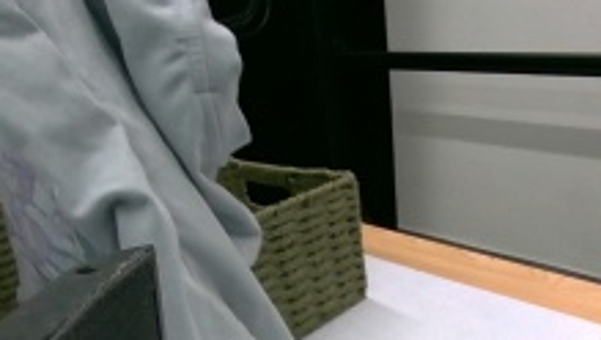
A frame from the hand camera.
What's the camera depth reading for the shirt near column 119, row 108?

0.29 m

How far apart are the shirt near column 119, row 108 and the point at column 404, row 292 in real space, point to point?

0.33 m

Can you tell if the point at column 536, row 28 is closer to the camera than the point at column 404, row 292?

no

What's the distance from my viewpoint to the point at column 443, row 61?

1.36 m

